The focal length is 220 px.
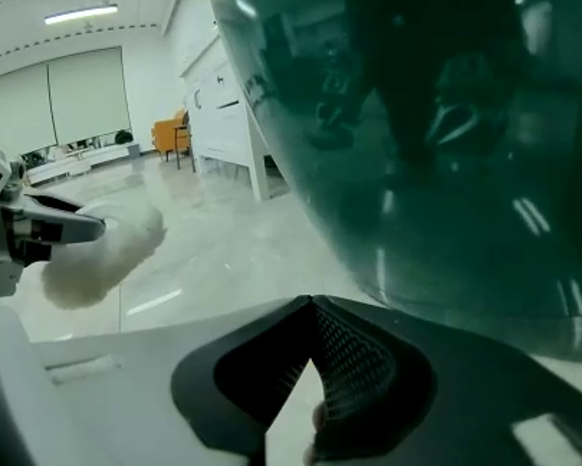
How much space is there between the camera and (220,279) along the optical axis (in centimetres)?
50.5

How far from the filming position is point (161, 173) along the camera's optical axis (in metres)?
1.866

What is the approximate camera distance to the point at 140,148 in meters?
4.156

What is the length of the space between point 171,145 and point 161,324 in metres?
2.726

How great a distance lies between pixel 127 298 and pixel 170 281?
114mm

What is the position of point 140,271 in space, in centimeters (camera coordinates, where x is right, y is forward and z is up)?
(-41.7, 55.9, -11.6)

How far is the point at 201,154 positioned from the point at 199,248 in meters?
1.010

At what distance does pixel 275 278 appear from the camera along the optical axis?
0.490 metres

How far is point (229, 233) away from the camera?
0.698 metres

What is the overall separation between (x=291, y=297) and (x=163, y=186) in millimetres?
1375

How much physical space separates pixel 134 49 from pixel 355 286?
5.934 metres

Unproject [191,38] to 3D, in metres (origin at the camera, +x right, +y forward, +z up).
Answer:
(-1.446, 2.147, 2.556)

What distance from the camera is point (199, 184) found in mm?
1288

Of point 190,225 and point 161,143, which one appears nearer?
point 190,225

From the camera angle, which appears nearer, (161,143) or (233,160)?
(233,160)

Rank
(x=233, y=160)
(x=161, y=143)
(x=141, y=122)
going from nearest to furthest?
(x=233, y=160) → (x=161, y=143) → (x=141, y=122)

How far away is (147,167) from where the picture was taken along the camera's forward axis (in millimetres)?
2376

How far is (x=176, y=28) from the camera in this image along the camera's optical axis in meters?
2.650

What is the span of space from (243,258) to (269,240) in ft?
0.314

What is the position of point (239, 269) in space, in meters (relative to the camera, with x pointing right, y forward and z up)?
(-0.125, 0.531, -0.089)

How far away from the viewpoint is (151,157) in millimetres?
3531

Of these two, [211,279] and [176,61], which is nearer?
[211,279]

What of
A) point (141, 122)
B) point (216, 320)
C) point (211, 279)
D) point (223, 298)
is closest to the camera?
point (216, 320)
